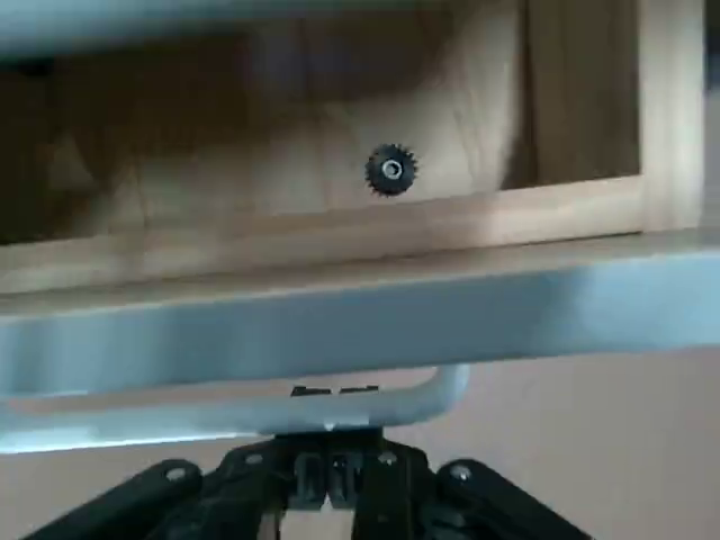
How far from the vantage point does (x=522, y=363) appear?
383 millimetres

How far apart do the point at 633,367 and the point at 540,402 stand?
85 millimetres

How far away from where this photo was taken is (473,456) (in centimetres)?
39.7

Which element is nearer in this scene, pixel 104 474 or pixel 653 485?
pixel 653 485

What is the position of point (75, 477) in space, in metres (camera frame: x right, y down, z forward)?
(-0.288, 0.203, 0.431)

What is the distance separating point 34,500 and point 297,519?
0.27 meters

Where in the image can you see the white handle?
(443,388)

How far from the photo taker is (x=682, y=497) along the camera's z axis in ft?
1.27

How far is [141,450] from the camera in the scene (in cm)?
42.3

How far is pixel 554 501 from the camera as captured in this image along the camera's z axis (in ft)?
1.30

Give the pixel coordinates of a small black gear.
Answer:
(390,170)

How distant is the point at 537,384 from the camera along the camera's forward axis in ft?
1.26

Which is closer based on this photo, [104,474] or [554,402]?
[554,402]

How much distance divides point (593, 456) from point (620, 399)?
2.25 inches

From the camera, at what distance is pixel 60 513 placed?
43.9cm

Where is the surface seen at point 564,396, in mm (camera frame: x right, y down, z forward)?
(178, 108, 384)

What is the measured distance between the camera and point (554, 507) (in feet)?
1.30
